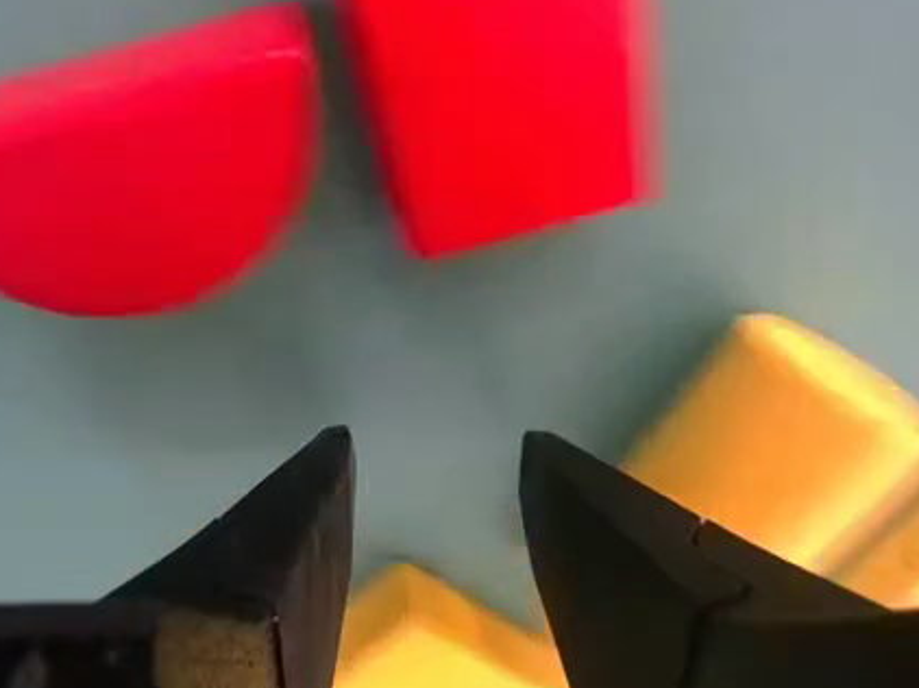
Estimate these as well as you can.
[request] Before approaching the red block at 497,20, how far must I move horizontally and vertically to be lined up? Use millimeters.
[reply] Right 2 mm, up 61 mm
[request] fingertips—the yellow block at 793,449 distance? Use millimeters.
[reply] Approximately 51 mm
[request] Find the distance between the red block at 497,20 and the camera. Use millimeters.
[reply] Approximately 71 mm
